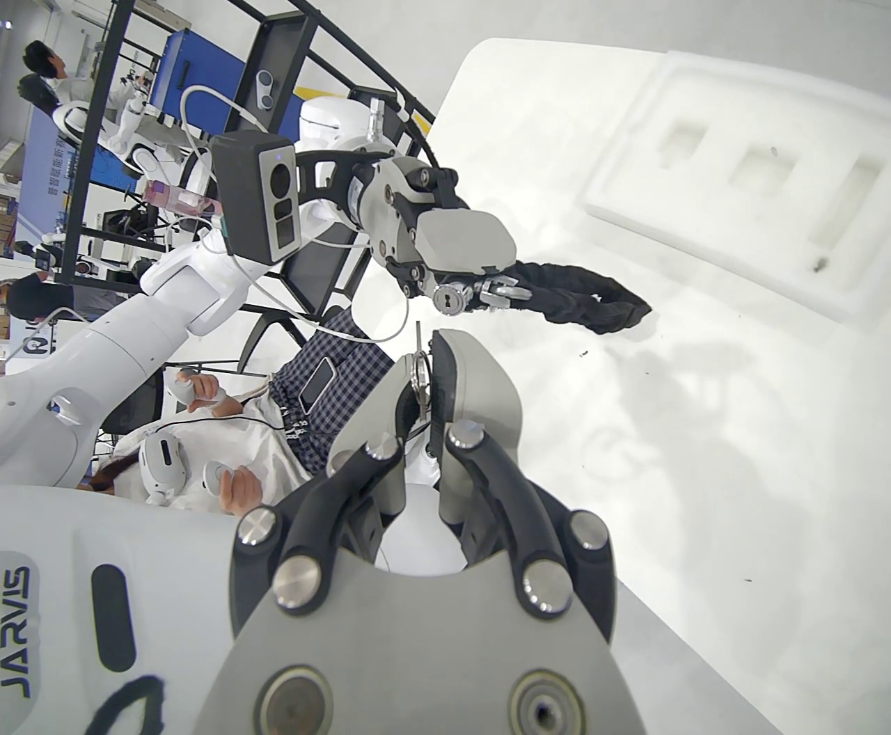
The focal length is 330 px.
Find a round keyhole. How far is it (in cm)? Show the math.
Location: (446, 299)
Edges: (436, 288), (460, 312)
Size in pixels = √((460 − 436)² + (312 − 288)²) = 34 px
Real size ≈ 1.8 cm
Depth = focal length × real size ÷ size in pixels = 330 × 1.8 ÷ 34 = 17.5 cm
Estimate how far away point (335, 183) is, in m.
0.257
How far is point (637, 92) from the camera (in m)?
0.414
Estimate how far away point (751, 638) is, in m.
0.317
